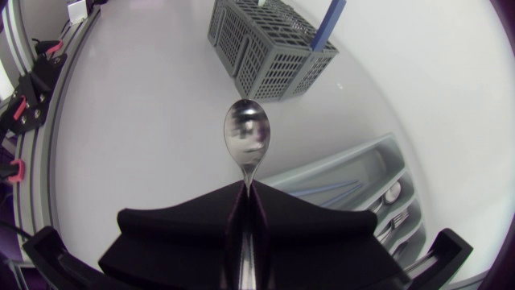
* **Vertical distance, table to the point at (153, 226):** 17.0 cm.
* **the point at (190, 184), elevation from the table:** 0.0 cm.
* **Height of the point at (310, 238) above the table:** 18.1 cm.
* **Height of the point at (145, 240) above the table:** 16.5 cm.
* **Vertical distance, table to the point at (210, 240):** 17.2 cm.
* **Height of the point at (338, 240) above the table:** 18.2 cm.
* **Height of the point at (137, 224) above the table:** 16.8 cm.
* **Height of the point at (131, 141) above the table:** 0.0 cm.
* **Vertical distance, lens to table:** 22.0 cm.
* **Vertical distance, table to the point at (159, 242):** 16.6 cm.
